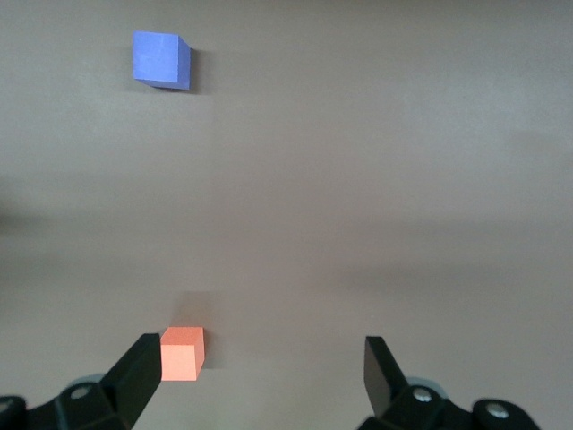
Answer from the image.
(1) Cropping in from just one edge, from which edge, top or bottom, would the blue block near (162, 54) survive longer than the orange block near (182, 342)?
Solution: bottom
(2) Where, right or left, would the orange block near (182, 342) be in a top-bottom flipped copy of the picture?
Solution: left
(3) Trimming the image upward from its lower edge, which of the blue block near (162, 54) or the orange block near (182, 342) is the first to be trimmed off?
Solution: the orange block
